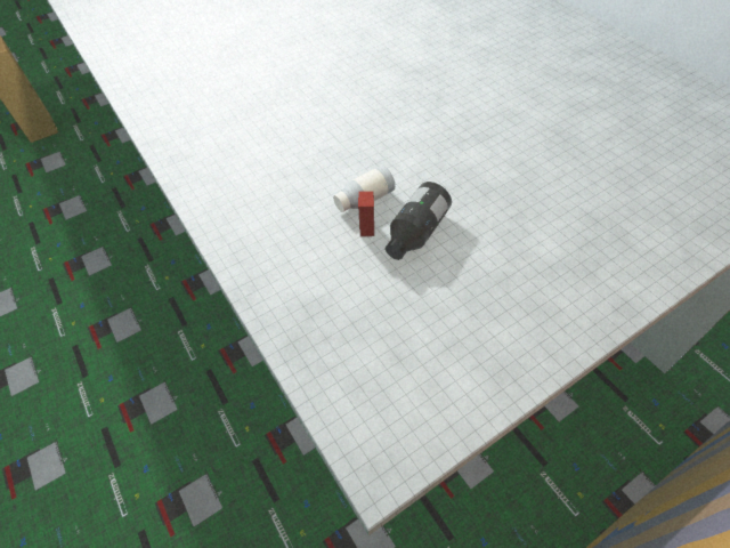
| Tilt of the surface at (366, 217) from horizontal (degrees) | 90 |
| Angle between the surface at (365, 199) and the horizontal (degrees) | 0 |
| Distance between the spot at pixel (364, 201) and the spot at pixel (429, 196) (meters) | 0.099 |
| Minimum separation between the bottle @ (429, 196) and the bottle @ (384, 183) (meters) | 0.039 |
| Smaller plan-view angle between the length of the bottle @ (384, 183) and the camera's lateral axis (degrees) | 35 |
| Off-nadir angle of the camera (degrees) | 36 |
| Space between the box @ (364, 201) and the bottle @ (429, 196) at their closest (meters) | 0.024 |
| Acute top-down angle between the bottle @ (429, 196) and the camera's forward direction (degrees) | 34 |
